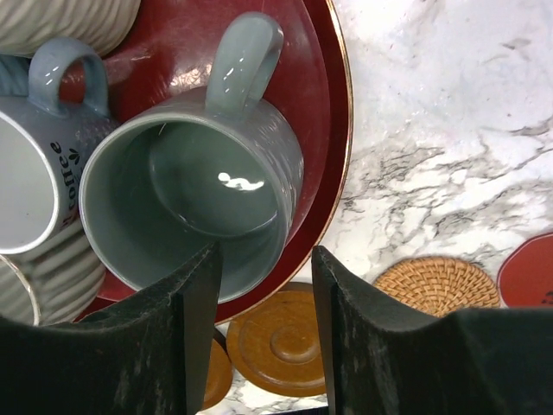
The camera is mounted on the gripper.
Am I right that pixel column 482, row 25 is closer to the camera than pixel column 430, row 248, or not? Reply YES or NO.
YES
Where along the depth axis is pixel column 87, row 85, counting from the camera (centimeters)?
18 cm
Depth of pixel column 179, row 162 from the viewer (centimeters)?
20 cm
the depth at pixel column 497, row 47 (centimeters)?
19 cm
